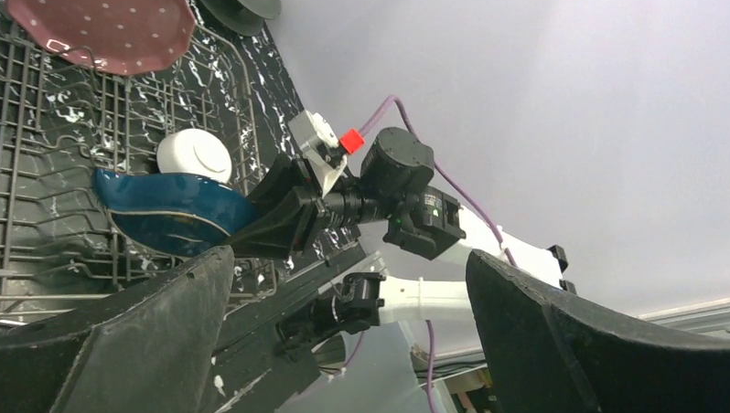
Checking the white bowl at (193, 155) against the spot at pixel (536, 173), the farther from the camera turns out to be the spot at pixel (536, 173).
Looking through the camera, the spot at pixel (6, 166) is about 0.41 m away.
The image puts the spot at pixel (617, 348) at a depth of 0.07 m.
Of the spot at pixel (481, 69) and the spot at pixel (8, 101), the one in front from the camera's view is the spot at pixel (8, 101).
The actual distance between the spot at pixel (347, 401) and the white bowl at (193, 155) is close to 0.49 m.
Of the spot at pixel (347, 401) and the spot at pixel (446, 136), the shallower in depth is the spot at pixel (347, 401).
